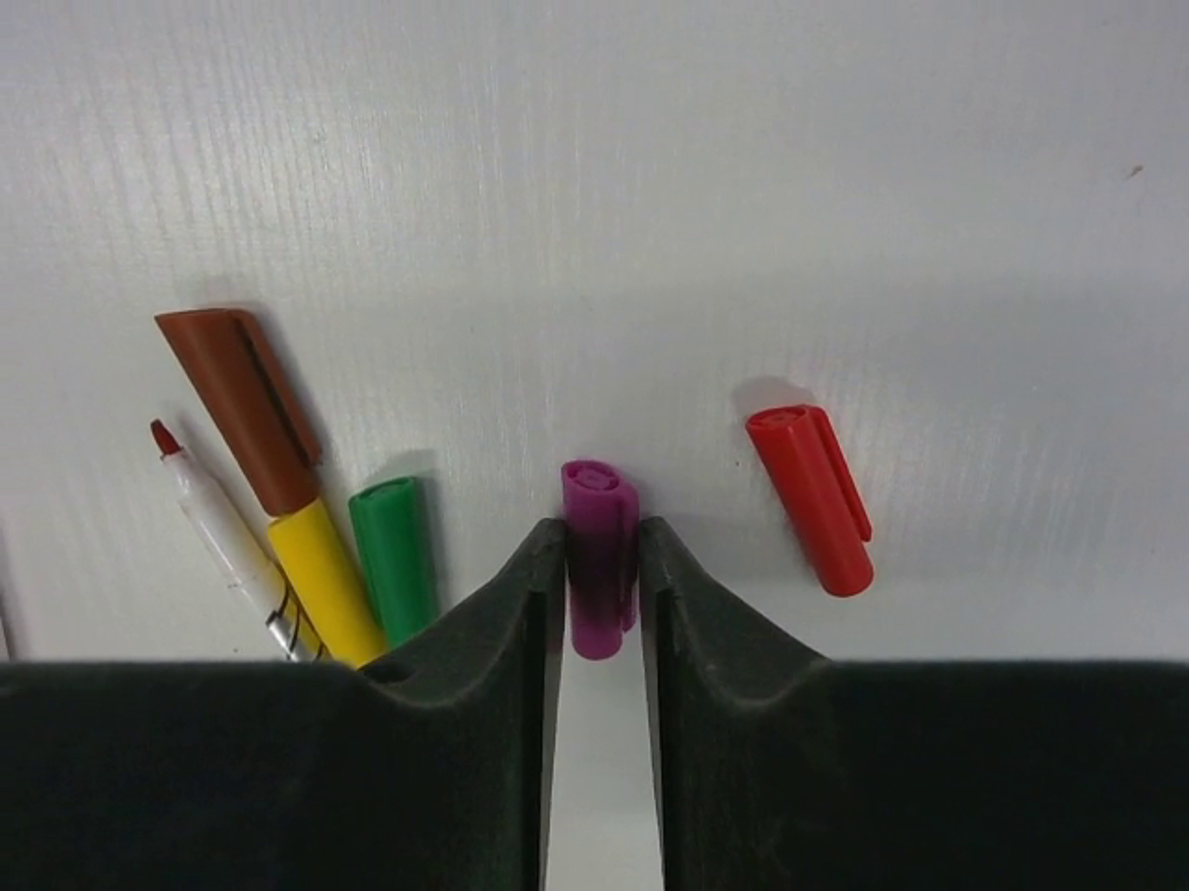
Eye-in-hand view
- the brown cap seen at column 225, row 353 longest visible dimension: 3.9 centimeters
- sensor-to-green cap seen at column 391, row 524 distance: 14.1 centimeters
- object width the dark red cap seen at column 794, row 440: 1.4 centimeters
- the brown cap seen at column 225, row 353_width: 1.5 centimeters
